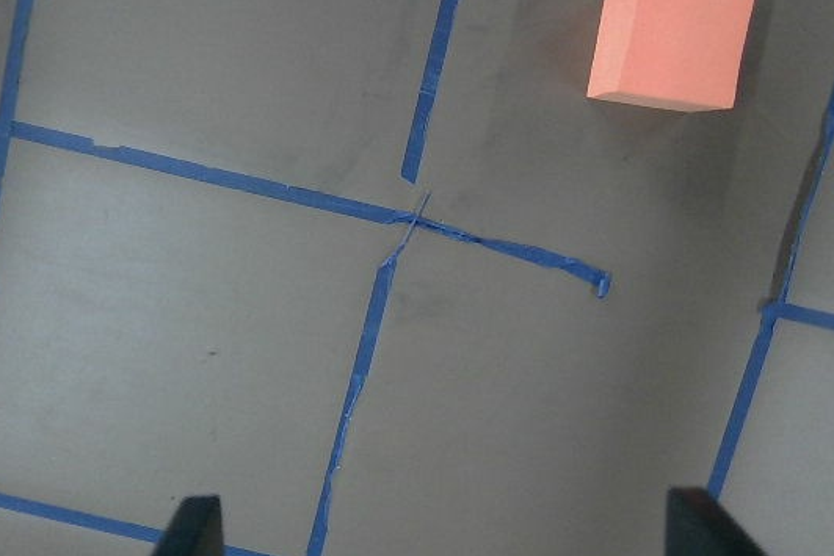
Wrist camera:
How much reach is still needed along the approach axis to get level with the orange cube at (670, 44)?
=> 22.5 centimetres
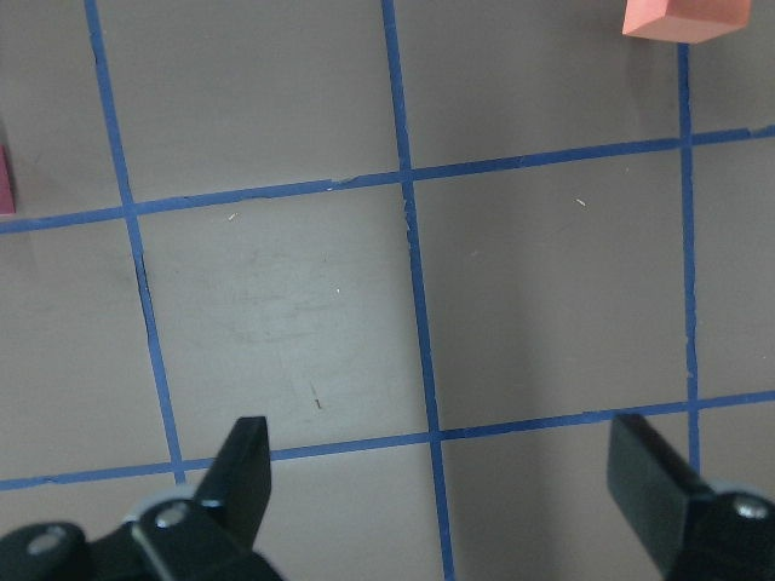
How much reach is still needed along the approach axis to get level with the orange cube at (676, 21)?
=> 28.7 centimetres
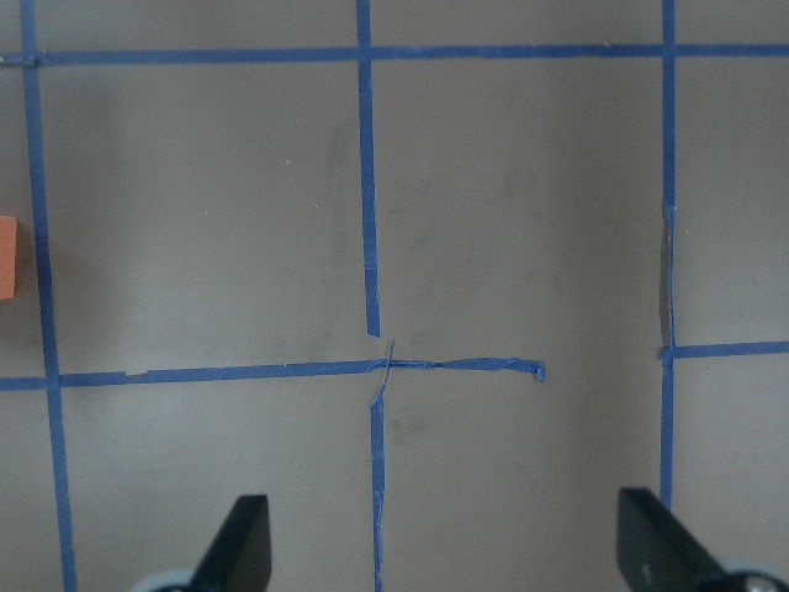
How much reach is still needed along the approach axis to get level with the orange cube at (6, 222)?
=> 25.7 centimetres
